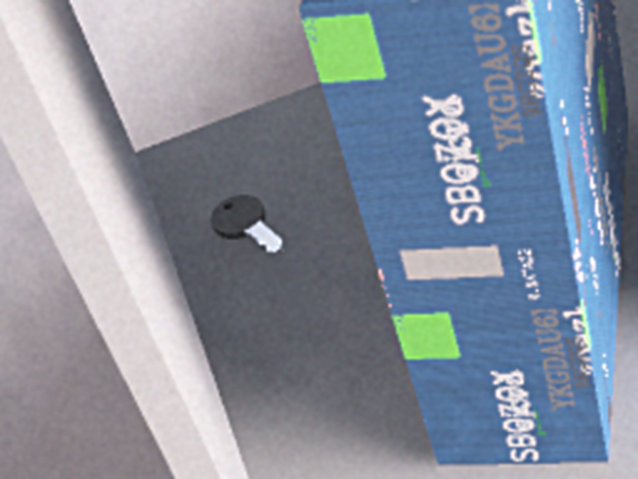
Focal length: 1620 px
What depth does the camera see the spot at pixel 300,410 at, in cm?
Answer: 57
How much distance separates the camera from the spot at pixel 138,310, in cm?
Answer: 37
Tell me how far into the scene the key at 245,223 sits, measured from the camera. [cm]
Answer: 64
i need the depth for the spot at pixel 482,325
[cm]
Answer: 48
